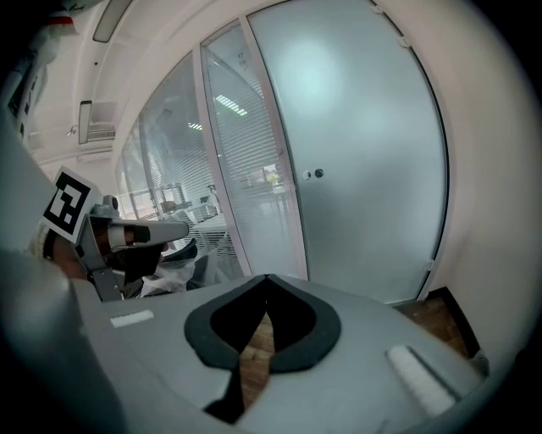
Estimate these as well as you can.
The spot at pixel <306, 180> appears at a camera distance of 61.0 centimetres.
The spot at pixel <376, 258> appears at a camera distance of 59.0 centimetres.
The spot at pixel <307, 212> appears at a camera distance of 65.6 centimetres.
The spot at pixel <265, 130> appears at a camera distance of 57.7 centimetres.
